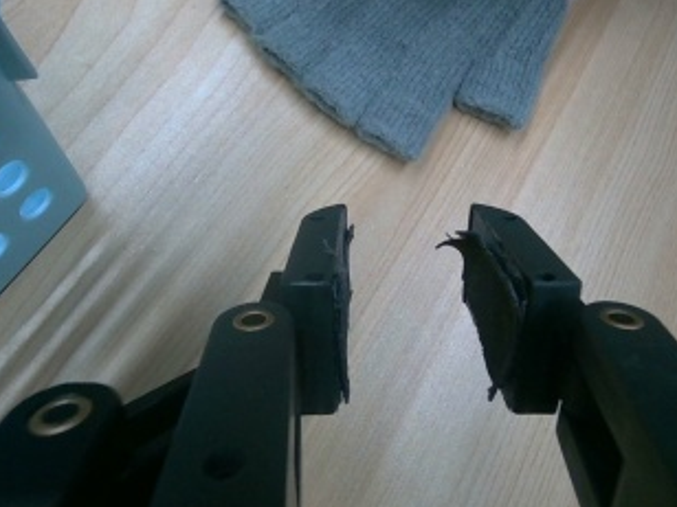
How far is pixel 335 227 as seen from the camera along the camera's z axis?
9.9 cm

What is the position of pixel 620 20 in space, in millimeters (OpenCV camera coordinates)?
(132, -109, 212)

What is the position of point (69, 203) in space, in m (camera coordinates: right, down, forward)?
(-0.076, -0.014, 0.142)

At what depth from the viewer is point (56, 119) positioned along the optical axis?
157 millimetres

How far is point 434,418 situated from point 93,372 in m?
0.101

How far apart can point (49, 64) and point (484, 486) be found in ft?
0.638

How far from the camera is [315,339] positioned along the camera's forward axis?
8.2 cm

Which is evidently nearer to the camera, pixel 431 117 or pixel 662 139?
pixel 431 117

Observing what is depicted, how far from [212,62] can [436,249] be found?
0.103m

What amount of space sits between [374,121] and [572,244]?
0.287ft

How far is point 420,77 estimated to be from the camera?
0.175 m

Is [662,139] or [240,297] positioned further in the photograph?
[662,139]

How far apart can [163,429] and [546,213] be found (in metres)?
0.154

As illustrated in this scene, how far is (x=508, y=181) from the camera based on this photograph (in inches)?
6.98

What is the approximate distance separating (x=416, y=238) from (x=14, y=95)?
11.6cm

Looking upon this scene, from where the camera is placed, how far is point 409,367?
0.152 metres

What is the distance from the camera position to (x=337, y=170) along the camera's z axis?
16.7cm

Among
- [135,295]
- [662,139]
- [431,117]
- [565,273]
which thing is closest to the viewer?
[565,273]

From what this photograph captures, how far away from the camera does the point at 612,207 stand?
0.595ft

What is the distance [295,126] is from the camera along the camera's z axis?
0.170 metres

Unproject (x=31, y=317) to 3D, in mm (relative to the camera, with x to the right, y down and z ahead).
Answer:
(-86, 18, 141)

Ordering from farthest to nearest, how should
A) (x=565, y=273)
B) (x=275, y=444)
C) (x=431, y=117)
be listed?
1. (x=431, y=117)
2. (x=565, y=273)
3. (x=275, y=444)
